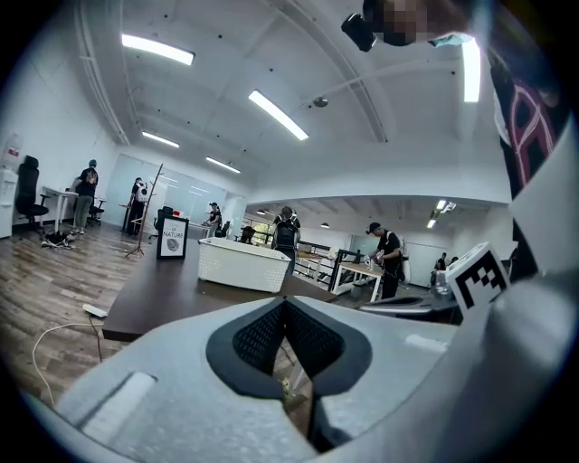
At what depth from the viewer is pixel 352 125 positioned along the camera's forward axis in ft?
7.699

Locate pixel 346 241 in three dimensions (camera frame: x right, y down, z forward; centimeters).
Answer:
(213.0, 43.0, 457.4)

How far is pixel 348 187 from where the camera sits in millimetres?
2794

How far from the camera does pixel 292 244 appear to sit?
190.5cm

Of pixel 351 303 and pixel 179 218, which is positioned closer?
pixel 179 218

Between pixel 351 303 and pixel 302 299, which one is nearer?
pixel 302 299

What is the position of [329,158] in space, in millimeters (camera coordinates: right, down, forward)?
(1121, -1842, 3223)

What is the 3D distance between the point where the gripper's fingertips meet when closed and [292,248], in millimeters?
1774

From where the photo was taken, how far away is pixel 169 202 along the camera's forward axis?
376.9 cm

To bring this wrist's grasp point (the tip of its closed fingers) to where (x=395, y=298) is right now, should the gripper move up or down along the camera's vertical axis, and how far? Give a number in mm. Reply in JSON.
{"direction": "down", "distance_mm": 59}

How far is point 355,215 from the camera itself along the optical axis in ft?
15.027

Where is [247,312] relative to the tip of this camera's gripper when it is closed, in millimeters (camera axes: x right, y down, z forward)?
(-33, 0, -31)

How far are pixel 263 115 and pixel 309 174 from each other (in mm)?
1953

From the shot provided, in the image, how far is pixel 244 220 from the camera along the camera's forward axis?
17.625 ft

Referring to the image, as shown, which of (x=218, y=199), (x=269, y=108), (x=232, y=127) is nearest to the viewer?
(x=269, y=108)

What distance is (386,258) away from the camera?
1903 mm

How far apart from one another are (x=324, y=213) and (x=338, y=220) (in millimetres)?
687

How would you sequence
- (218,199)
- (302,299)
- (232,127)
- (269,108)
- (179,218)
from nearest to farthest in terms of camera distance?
(302,299)
(179,218)
(269,108)
(232,127)
(218,199)

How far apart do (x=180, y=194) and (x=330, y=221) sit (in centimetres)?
559.4

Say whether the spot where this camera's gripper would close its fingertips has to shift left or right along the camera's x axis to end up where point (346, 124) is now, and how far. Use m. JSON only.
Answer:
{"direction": "right", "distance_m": 1.273}

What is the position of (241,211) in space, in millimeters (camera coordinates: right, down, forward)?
(-1849, -760, 5407)

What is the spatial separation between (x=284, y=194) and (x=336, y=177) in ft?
5.728

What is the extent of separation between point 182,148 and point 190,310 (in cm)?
594.4

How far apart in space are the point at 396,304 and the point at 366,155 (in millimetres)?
3364

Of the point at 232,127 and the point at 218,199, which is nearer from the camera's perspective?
the point at 232,127

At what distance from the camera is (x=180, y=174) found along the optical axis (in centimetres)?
394.0

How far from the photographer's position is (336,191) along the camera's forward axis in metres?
2.992
